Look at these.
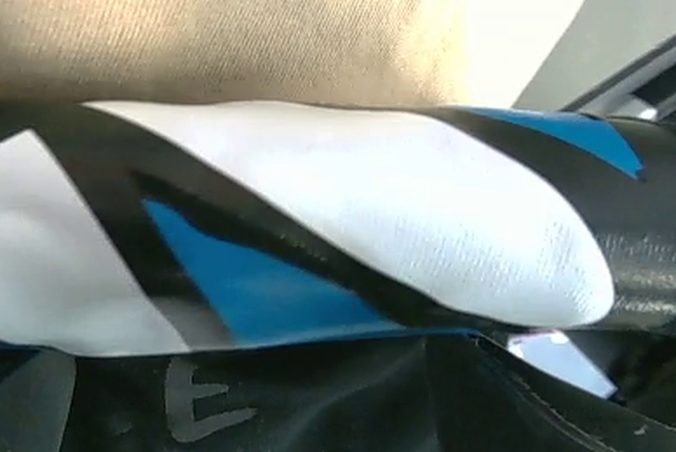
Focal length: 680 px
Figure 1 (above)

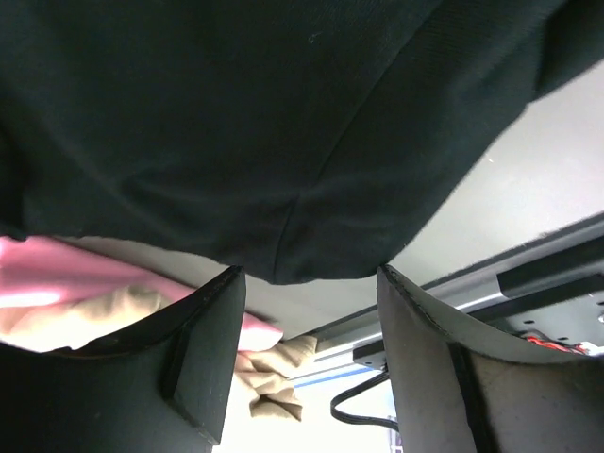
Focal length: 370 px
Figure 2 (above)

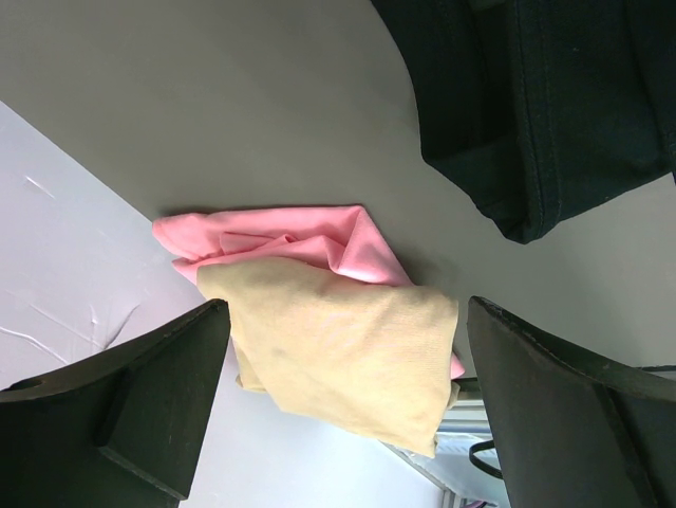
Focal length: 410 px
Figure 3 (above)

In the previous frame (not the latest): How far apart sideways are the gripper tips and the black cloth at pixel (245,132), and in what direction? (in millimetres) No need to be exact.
left by 20mm
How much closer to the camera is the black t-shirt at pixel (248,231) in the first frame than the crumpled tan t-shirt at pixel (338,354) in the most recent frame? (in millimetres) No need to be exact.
189mm
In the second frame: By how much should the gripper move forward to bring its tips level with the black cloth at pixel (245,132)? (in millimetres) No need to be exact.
14mm
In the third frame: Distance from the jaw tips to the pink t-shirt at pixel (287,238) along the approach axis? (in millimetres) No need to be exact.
108mm
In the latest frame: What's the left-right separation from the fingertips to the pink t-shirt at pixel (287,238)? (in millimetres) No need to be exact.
left by 41mm
